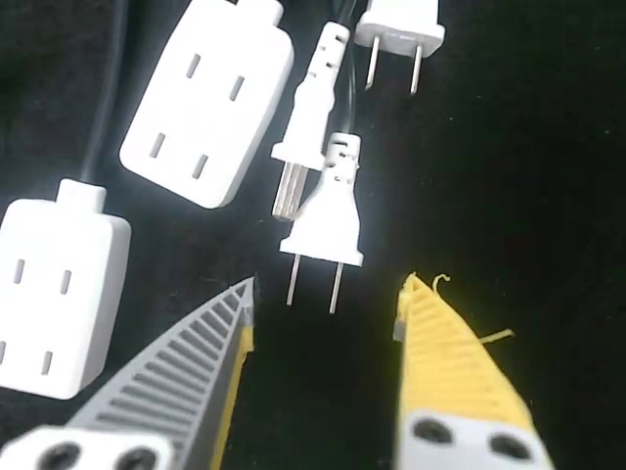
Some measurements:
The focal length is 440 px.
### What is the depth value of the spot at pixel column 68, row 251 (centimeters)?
11.6 cm

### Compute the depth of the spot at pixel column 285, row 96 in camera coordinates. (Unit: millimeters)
130 mm

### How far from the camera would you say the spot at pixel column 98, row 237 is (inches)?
4.6 in

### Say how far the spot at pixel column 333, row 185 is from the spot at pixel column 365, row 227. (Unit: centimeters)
2.1 cm

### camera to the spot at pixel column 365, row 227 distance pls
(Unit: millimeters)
138 mm

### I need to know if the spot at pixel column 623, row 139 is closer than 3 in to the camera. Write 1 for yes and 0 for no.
0

